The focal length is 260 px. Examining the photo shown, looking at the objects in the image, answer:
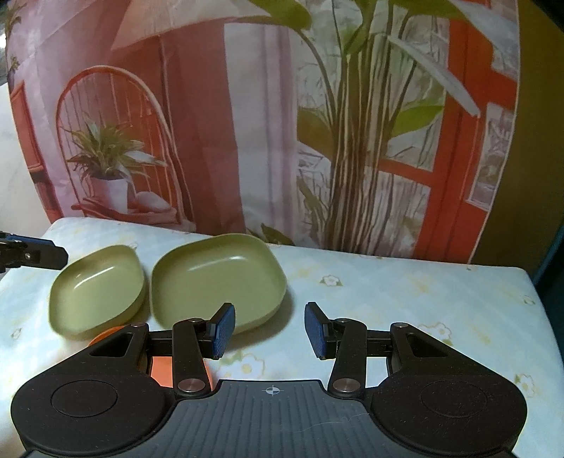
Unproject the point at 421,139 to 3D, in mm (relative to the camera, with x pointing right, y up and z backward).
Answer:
(187, 132, -267)

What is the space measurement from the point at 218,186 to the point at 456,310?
0.394m

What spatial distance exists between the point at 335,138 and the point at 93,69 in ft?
1.514

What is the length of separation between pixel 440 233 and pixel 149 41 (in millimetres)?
526

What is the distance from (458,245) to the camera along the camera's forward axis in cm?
32.5

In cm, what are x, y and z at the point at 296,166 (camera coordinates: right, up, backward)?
(3.8, 11.1, -35.7)

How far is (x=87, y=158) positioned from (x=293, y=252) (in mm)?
509

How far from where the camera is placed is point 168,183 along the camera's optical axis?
45.5 cm

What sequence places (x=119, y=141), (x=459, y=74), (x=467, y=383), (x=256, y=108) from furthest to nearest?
(x=119, y=141), (x=256, y=108), (x=459, y=74), (x=467, y=383)

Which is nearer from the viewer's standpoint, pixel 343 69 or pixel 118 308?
pixel 343 69

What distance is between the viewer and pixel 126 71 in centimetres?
32.2

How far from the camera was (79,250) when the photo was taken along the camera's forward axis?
1.269 ft

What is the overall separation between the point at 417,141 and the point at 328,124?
0.116 meters

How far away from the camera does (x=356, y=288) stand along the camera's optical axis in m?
0.296

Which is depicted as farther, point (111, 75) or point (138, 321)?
point (111, 75)

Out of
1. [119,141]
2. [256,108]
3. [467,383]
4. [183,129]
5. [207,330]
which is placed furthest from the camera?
[119,141]

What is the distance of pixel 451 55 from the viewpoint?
186mm

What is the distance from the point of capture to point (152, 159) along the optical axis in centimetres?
42.4

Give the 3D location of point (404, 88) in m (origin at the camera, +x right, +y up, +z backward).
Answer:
(0.158, 0.185, -0.238)

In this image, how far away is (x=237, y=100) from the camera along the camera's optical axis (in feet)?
1.047

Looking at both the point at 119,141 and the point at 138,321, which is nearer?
the point at 138,321

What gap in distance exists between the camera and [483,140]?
23.1 centimetres

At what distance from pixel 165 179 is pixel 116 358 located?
44.4cm
